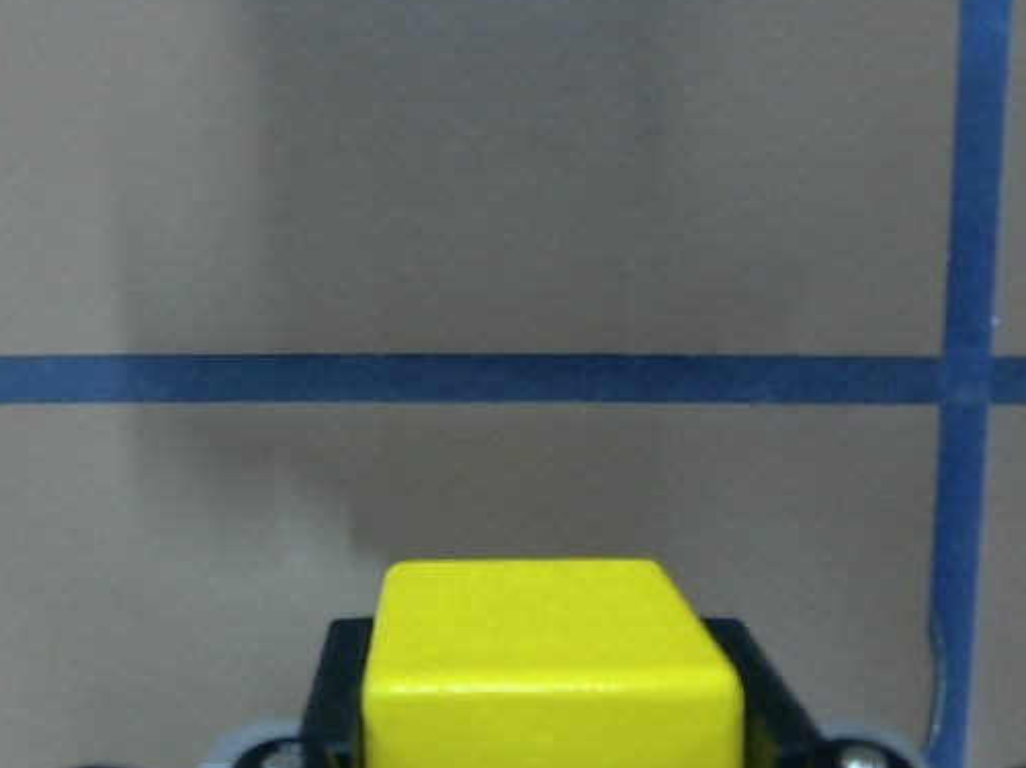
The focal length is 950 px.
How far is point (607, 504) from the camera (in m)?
0.20
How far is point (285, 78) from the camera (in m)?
0.19
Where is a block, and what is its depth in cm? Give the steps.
Location: (553, 703)
Opposite edges: (363, 707), (742, 707)
Size in pixels = 742 - 363 = 379 px
Physical size: about 5.0 cm
Distance from the camera = focal length * physical size / size in pixels = 950 * 5.0 / 379 = 12.5 cm
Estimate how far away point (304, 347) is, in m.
0.19
